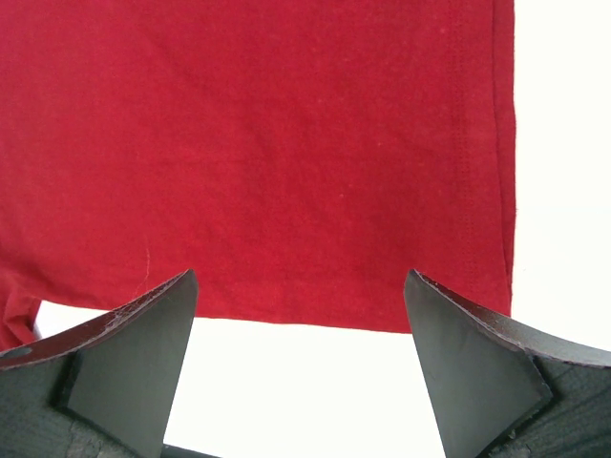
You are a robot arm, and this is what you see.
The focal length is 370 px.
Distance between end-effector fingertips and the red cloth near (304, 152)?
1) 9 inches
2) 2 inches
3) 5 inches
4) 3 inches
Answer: 3) 5 inches
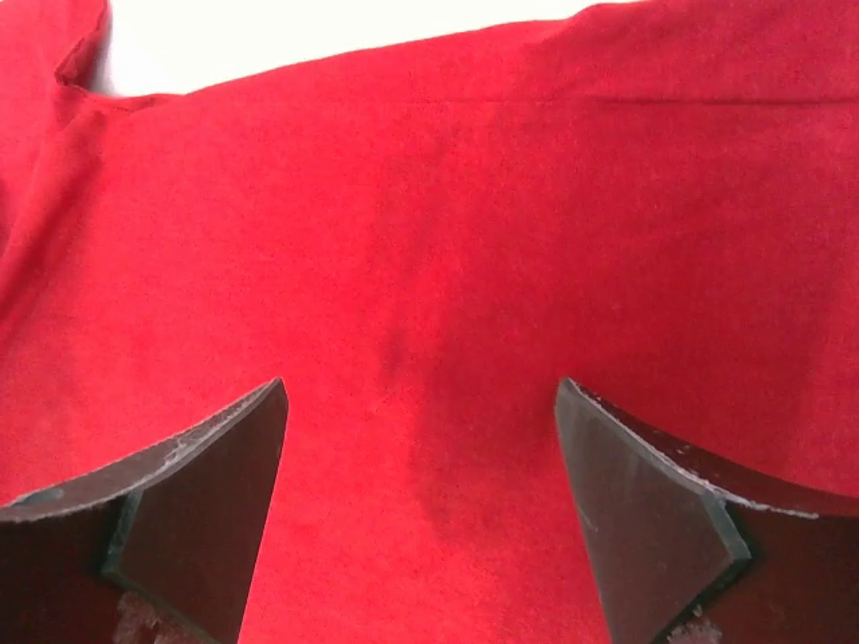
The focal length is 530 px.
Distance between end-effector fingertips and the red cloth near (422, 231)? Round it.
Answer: 2 inches
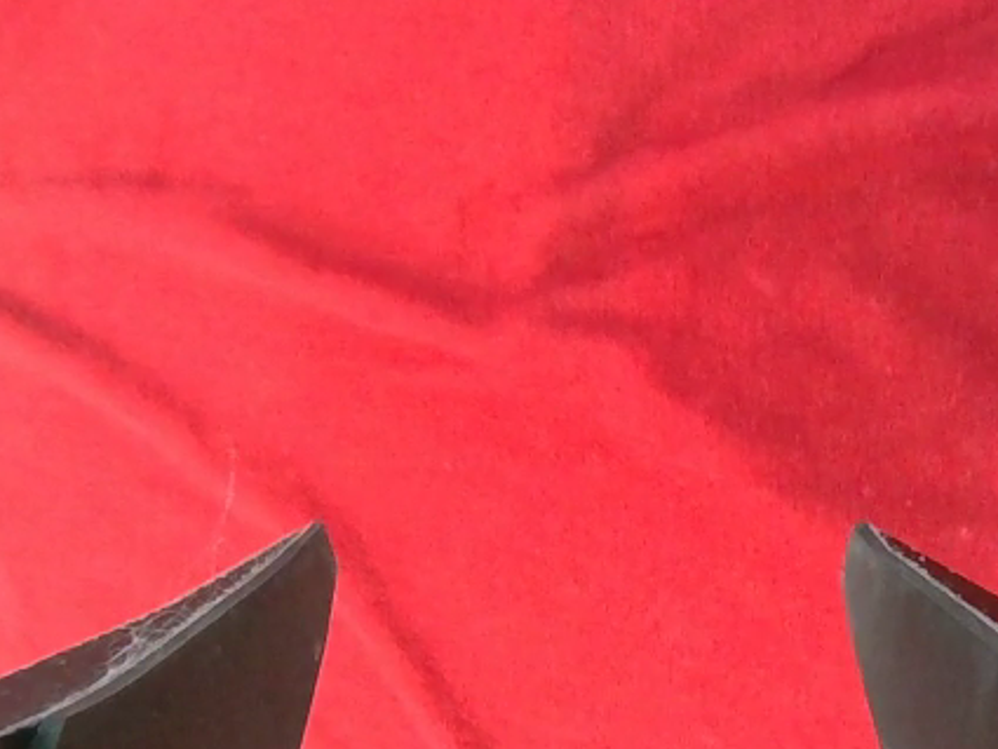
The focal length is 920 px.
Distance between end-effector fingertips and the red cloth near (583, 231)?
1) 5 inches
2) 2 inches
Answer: 1) 5 inches
